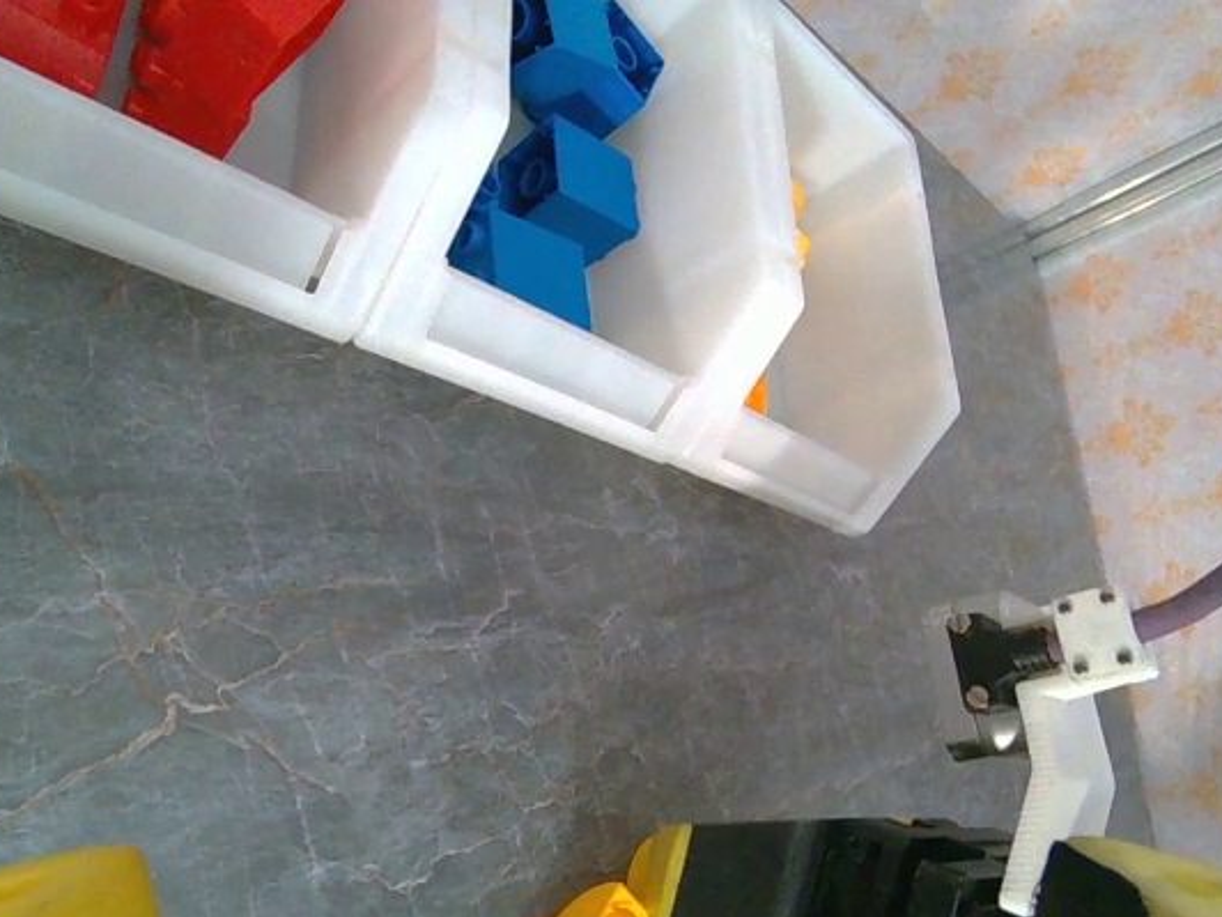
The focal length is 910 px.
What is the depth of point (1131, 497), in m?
0.722
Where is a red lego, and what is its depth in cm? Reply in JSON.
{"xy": [63, 40], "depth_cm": 21.1}
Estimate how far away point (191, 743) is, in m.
0.210
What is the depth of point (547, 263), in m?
0.282
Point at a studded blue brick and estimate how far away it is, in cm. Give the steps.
Position in the image: (561, 178)
Edges: (514, 148), (637, 230)
Span in the image = sqrt((637 - 514)**2 + (230 - 148)**2) = 148 px
Real span ~ 5.2 cm
Distance = focal length * real span / span in the image = 910 * 5.2 / 148 = 32.0 cm
